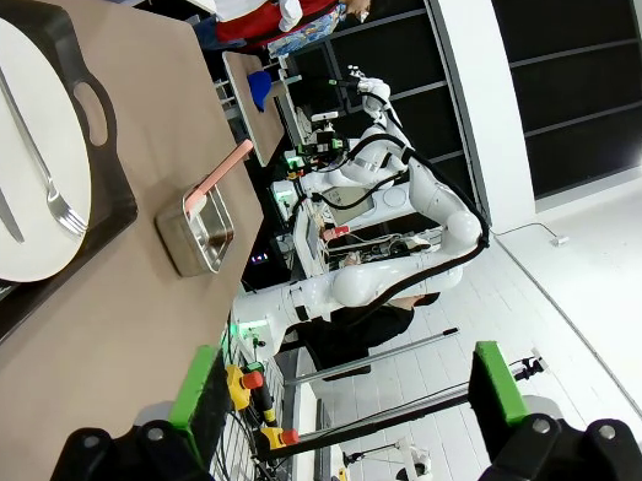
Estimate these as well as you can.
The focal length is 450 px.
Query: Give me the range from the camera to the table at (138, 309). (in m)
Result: The estimated depth of the table at (138, 309) from the camera is 0.51 m.
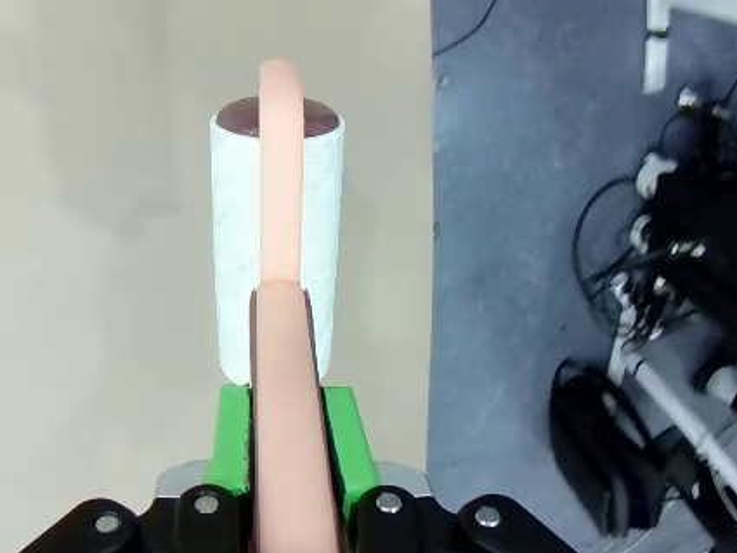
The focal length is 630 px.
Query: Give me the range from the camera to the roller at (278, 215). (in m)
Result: The estimated depth of the roller at (278, 215) from the camera is 0.17 m.
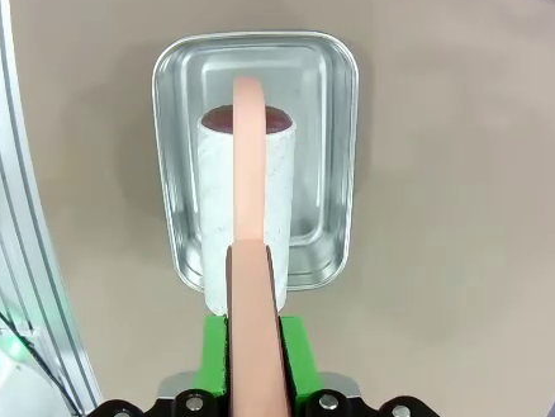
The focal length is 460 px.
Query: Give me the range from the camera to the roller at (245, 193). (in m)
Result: The estimated depth of the roller at (245, 193) from the camera is 0.17 m.
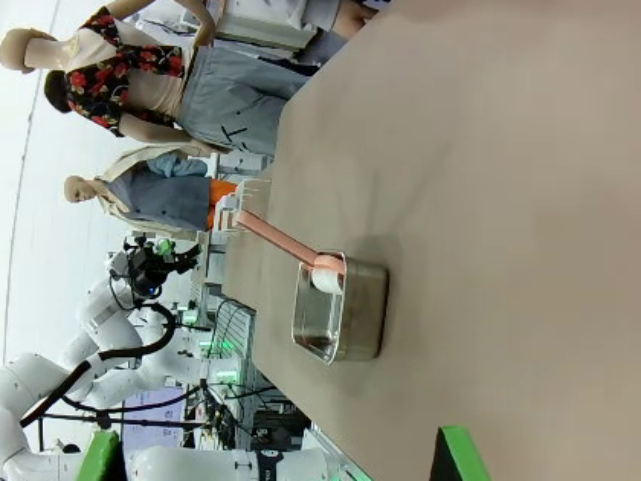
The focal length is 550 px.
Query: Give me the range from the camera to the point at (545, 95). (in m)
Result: The estimated depth of the point at (545, 95) from the camera is 0.40 m.
